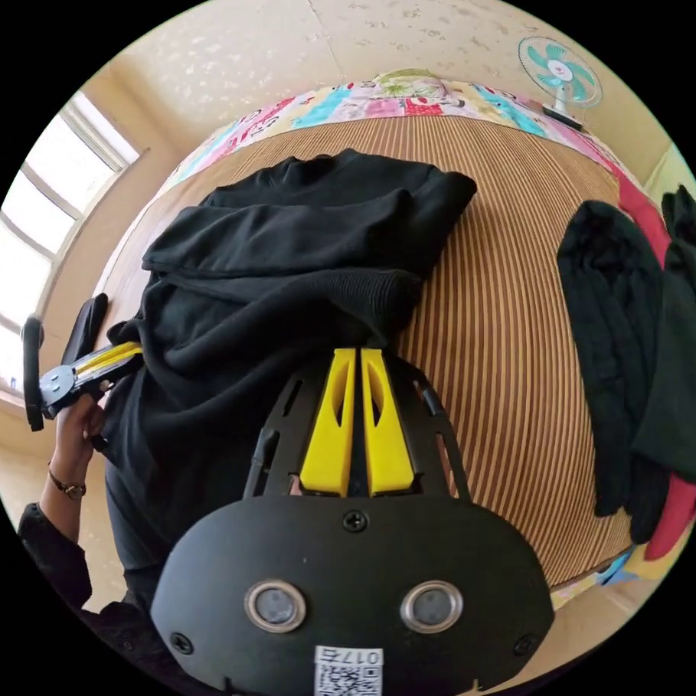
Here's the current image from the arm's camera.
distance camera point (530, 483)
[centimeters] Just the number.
12.5

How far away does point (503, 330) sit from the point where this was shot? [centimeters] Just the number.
17.3

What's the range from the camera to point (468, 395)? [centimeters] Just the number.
16.5

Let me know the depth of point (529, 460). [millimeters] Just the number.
132

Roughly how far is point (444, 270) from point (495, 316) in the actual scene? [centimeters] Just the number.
7.1

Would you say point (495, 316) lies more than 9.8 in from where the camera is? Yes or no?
No

